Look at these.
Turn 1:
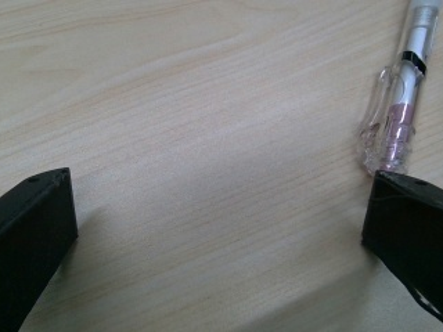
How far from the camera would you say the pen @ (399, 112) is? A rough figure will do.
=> 11 cm
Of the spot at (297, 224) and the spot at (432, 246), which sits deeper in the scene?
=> The spot at (297, 224)
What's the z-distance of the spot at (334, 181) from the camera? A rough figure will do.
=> 11 cm
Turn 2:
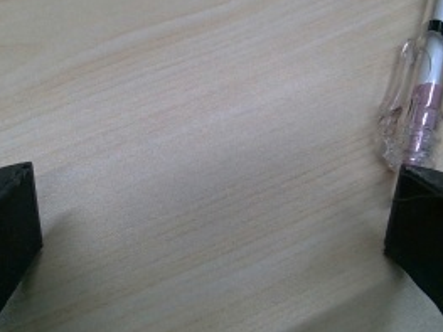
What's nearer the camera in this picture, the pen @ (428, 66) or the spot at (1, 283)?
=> The spot at (1, 283)
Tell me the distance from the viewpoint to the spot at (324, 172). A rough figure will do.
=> 11 cm
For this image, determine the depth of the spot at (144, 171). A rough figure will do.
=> 11 cm
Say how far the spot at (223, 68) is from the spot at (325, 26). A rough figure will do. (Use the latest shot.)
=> 4 cm
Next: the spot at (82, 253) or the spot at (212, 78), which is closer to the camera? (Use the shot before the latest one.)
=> The spot at (82, 253)
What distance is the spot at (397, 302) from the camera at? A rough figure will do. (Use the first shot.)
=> 9 cm
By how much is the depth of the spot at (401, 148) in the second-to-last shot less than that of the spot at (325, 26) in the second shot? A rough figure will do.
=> 3 cm
